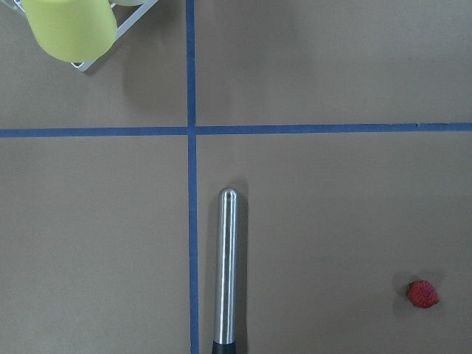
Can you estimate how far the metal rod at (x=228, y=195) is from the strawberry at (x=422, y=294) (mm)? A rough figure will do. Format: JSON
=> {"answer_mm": 239}
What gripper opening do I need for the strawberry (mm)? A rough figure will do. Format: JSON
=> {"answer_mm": 28}
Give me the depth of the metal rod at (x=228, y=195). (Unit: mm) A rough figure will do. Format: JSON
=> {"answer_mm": 388}
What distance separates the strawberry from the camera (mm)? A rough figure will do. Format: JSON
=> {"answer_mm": 376}
